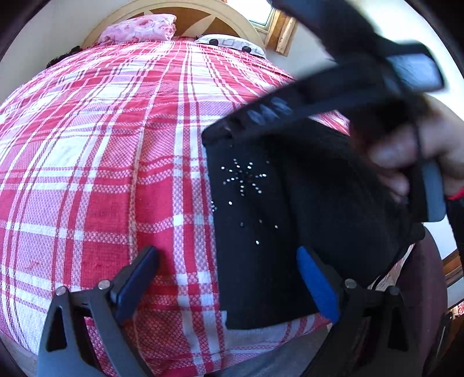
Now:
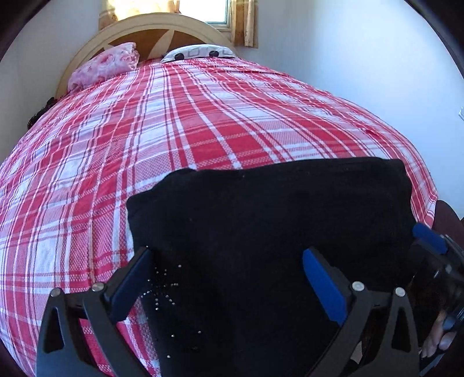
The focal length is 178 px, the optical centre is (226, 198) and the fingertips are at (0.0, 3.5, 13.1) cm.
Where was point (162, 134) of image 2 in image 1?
[217, 91]
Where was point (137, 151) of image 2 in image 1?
[194, 95]
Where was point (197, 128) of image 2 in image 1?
[250, 96]
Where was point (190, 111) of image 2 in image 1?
[237, 83]
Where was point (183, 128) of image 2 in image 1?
[236, 92]
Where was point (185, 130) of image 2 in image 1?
[239, 93]
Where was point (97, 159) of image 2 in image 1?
[145, 90]
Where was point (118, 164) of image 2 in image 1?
[175, 99]
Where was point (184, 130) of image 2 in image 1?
[238, 93]
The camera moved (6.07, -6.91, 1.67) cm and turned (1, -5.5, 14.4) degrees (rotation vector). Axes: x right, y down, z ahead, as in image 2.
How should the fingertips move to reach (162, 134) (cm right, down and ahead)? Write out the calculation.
In image 1: (217, 91)
Lens distortion: significant, but it mostly cancels in the depth
With the camera's turn undone = (217, 91) rotated by (-1, 5.5, -14.4) degrees = (208, 99)
Parallax in x = 208 − 162 = 46 px
Pixels from centre = 208 − 226 = -18 px
Depth = (focal length × move right − pixels from centre × move ahead) ÷ parallax = (178 × 6.07 − (-18) × 1.67) ÷ 46 = (1080.46 − (-30.06)) ÷ 46 = 1110.52 ÷ 46 = 24.1 cm
Right of the camera ≈ -9.5 cm
Down from the camera ≈ -9.4 cm
From the fingertips = (right, down, depth) − fingertips = (-9.5, -9.4, 24.1) − (0.0, 3.5, 13.1) = (-9.5, -12.9, 11.0) cm
If I closed now, would that point be between the fingertips? no
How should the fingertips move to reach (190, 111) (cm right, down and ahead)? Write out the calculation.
In image 1: (237, 83)
Lens distortion: significant, but it mostly cancels in the depth
With the camera's turn undone = (237, 83) rotated by (-1, 5.5, -14.4) degrees = (225, 86)
Parallax in x = 225 − 190 = 35 px
Pixels from centre = 225 − 226 = -1 px
Depth = (focal length × move right − pixels from centre × move ahead) ÷ parallax = (178 × 6.07 − (-1) × 1.67) ÷ 35 = (1080.46 − (-1.67)) ÷ 35 = 1082.13 ÷ 35 = 30.9 cm
Right of the camera ≈ -6.9 cm
Down from the camera ≈ -16.7 cm
From the fingertips = (right, down, depth) − fingertips = (-6.9, -16.7, 30.9) − (0.0, 3.5, 13.1) = (-6.9, -20.2, 17.8) cm
If I closed now, would that point be between the fingertips? no
